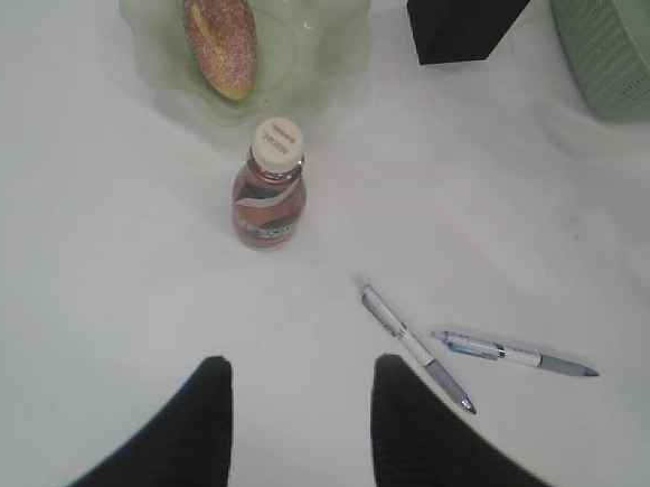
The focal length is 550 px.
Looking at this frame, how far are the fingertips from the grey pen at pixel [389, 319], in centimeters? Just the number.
36.2
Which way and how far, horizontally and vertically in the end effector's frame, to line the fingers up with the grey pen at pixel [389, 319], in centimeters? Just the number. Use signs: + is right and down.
[7.9, 15.2]
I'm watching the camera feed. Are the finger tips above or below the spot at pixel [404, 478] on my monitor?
above
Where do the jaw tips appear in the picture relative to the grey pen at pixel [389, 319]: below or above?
below
